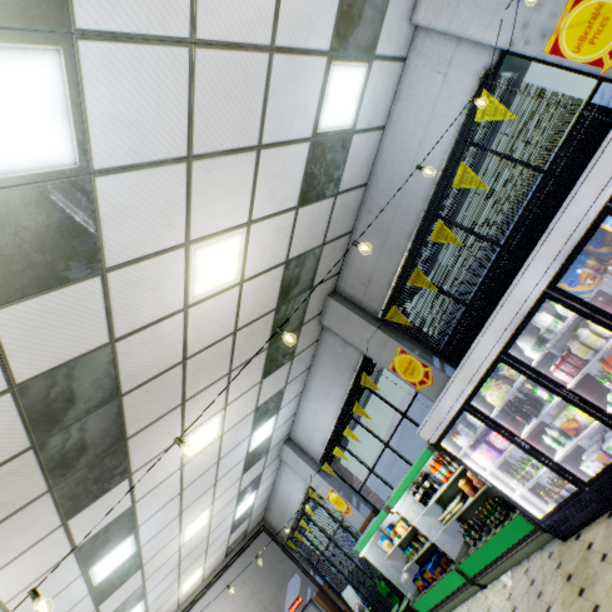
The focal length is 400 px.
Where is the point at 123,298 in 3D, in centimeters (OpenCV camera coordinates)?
(-176, -7, 386)

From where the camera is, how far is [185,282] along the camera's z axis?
14.5 ft

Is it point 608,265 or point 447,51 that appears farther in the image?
point 447,51

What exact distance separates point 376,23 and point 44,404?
17.5 ft

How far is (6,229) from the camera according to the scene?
8.97 ft

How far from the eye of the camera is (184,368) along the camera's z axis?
5.31 meters

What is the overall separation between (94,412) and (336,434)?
20.1 ft

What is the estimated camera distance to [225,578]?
1258cm

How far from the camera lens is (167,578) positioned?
9491 millimetres

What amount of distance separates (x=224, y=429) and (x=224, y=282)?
3585 millimetres

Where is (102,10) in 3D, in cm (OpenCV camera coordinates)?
(-127, -184, 247)

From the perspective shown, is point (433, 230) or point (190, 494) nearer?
point (433, 230)

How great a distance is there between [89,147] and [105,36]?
713 millimetres

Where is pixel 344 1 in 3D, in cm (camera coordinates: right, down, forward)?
(39, -305, 398)

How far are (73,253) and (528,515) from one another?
6.47 metres

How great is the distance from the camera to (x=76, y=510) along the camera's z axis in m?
5.16

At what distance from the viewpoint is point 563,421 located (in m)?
4.94

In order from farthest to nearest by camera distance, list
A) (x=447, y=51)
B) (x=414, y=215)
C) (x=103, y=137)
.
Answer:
1. (x=414, y=215)
2. (x=447, y=51)
3. (x=103, y=137)

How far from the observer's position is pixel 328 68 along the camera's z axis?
432cm

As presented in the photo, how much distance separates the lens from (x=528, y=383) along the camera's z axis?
5.31 m

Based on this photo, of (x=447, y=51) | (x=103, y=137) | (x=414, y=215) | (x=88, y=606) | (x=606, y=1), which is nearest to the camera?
(x=103, y=137)

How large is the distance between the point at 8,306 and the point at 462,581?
818 cm

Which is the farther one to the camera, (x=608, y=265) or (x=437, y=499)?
(x=437, y=499)
